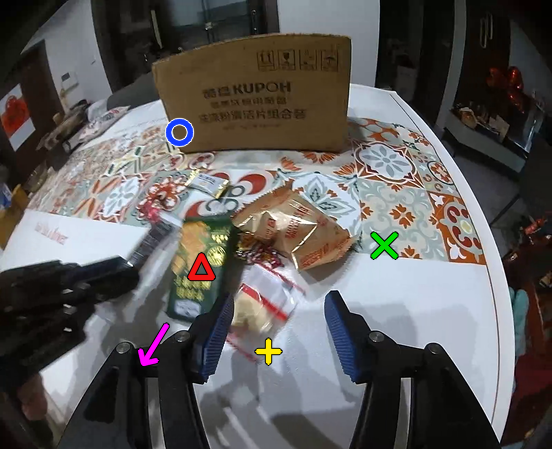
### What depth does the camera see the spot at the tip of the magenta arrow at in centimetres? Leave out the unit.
6.0

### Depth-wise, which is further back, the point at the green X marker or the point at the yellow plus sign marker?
point at the green X marker

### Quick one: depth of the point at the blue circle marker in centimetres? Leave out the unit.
24.8

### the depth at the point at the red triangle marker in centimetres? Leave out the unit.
14.4

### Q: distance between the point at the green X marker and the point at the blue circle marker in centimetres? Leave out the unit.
28.9

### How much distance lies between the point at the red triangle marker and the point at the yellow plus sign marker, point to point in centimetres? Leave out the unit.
7.6

